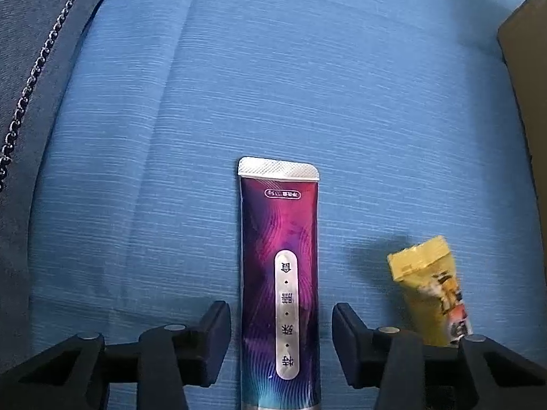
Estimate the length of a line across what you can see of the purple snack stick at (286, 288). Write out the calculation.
Actual size ≈ 3.4 cm
Edge pixels: (242, 289), (317, 288)
Size in pixels = √((317 − 242)² + (289 − 288)²) = 75 px
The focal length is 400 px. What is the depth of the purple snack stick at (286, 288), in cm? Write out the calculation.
Distance = focal length × actual size ÷ size in pixels = 400 × 3.4 ÷ 75 = 18.1 cm
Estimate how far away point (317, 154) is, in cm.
21.5
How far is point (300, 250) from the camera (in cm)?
18.4
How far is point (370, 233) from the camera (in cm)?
20.6
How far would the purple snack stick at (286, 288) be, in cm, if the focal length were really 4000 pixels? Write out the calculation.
Distance = focal length × actual size ÷ size in pixels = 4000 × 3.4 ÷ 75 = 181.3 cm
